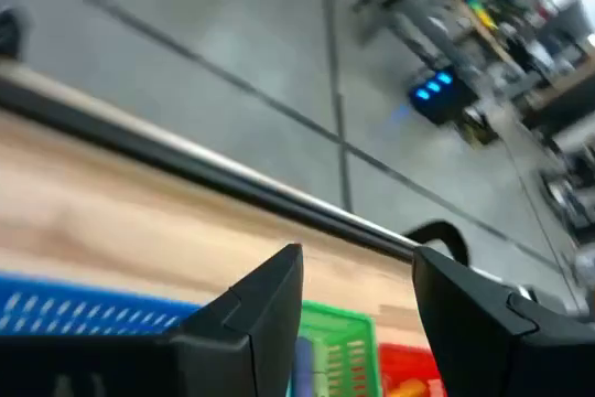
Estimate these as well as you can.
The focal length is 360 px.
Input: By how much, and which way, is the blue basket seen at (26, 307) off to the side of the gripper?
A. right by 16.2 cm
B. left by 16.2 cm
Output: B
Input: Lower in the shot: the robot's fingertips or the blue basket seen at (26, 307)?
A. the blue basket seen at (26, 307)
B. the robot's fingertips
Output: A
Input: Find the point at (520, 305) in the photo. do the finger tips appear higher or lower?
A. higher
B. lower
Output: A
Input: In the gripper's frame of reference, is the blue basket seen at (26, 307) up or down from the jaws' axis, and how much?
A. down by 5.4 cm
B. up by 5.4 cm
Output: A
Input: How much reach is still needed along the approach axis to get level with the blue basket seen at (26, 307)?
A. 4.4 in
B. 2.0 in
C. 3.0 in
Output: B
